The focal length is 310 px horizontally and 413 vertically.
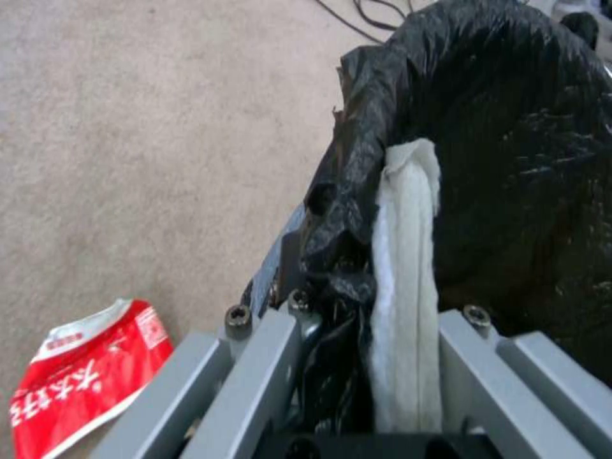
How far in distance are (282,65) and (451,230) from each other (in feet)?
2.24

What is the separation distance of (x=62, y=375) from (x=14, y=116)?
0.40m

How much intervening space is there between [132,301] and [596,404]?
1.308 feet

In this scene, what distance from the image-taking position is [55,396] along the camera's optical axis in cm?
32.6

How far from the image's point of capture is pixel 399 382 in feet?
0.28

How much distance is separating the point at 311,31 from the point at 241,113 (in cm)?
39.3

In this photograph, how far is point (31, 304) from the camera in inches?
15.21

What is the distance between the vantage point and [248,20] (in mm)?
870

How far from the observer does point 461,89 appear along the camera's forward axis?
152mm

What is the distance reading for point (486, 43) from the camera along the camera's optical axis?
138 millimetres

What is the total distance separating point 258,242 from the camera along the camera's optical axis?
509 millimetres

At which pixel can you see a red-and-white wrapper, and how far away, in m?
(83,375), 0.341 m

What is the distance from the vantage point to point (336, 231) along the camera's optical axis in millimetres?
92

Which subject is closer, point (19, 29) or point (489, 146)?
point (489, 146)

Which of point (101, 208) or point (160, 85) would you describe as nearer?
point (101, 208)

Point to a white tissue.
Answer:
(408, 267)

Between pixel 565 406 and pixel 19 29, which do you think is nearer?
pixel 565 406

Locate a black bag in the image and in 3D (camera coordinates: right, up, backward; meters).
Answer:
(523, 159), at (0.125, 0.029, -0.179)

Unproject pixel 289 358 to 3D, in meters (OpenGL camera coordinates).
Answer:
(-0.005, -0.027, -0.086)

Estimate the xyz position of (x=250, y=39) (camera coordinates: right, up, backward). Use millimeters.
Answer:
(-146, 371, -823)
